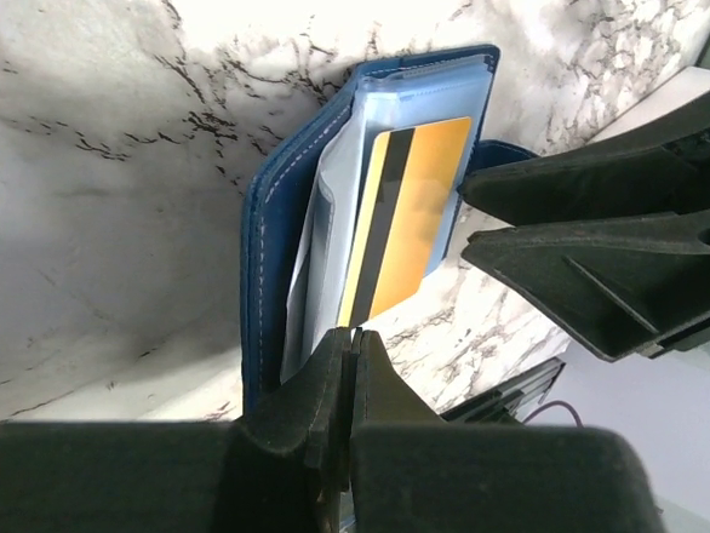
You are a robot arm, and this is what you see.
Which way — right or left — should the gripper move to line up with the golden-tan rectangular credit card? Right
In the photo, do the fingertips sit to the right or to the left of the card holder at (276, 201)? Right
